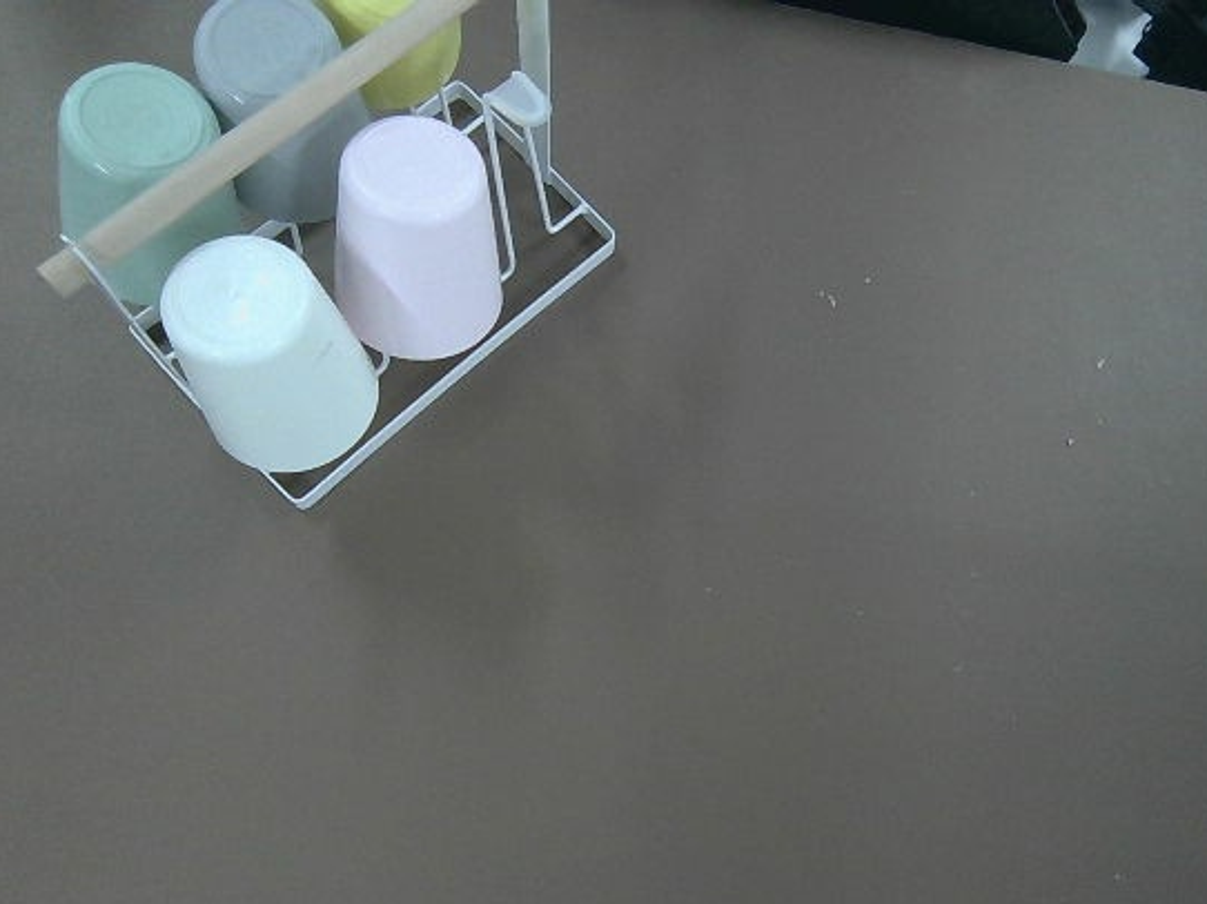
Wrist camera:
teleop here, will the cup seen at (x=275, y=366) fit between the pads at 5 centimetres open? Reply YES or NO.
NO
